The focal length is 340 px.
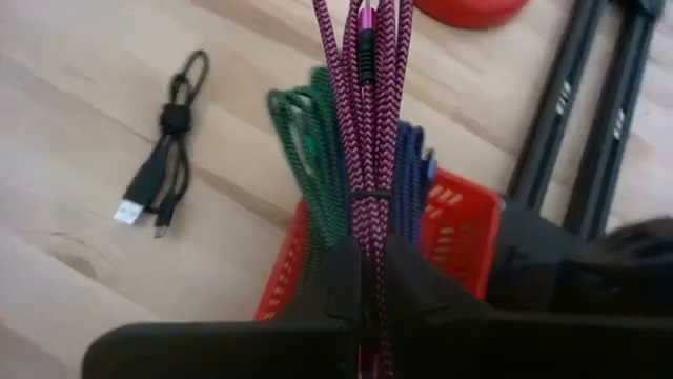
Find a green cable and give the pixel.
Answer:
(305, 137)

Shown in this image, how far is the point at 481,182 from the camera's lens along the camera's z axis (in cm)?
27.3

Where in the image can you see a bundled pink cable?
[366,125]

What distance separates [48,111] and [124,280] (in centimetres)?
12.8

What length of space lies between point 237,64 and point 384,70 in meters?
0.184

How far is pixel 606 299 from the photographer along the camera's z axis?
123 millimetres

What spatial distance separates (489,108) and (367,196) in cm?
23.5

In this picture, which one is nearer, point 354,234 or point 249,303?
point 354,234

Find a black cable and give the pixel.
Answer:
[163,147]

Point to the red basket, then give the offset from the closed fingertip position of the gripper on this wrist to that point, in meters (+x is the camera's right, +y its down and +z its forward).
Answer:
(462, 227), offset (0.078, 0.006, 0.126)

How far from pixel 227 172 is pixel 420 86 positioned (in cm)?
17.1

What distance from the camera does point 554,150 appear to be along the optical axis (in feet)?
0.894

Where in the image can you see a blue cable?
(413, 158)

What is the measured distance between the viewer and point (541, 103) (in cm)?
29.9

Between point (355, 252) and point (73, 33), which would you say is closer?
point (355, 252)

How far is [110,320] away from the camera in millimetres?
205

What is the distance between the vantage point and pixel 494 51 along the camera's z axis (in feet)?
1.018

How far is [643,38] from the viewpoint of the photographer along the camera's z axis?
321 millimetres

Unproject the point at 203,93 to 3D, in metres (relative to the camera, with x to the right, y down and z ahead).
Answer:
(-0.096, -0.073, 0.252)

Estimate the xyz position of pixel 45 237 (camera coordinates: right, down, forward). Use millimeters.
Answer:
(-179, 28, 210)

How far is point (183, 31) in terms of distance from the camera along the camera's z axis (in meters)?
0.261

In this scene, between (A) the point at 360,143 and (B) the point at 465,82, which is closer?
(A) the point at 360,143
